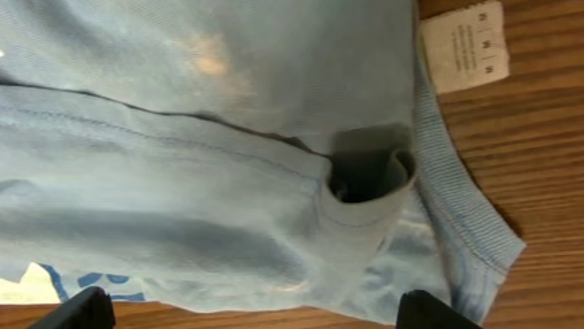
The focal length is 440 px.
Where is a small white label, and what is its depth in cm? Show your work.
Pixel: (462, 34)
Endpoints: (458, 9), (477, 85)
Size in pixels = √((477 − 458)² + (85 − 9)²) = 78 px
True size ≈ 2.6 cm
Distance from the camera = focal length × true size ÷ size in pixels = 440 × 2.6 ÷ 78 = 14.7 cm
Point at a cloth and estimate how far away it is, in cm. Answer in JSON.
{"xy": [133, 113], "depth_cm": 15.4}
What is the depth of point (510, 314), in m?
0.19
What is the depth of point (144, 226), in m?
0.19
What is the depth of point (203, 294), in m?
0.21
